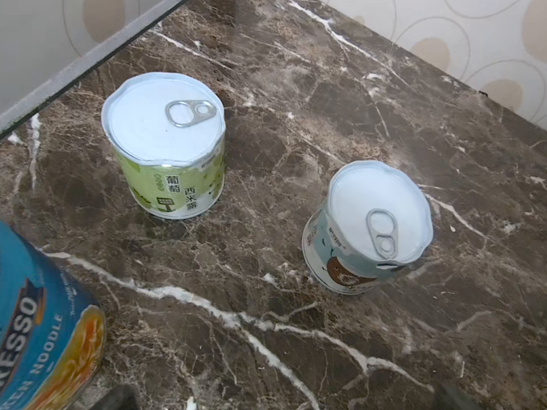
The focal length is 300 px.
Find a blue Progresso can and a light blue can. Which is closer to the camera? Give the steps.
Blue Progresso can: at (0, 337), depth ≈ 9.5 cm
Light blue can: at (367, 233), depth ≈ 18.7 cm
Depths: 9.5 < 18.7
Answer: blue Progresso can
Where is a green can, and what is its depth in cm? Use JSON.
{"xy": [166, 155], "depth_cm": 18.1}
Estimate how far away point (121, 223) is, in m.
0.219
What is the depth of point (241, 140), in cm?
27.3
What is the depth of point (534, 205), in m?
0.321
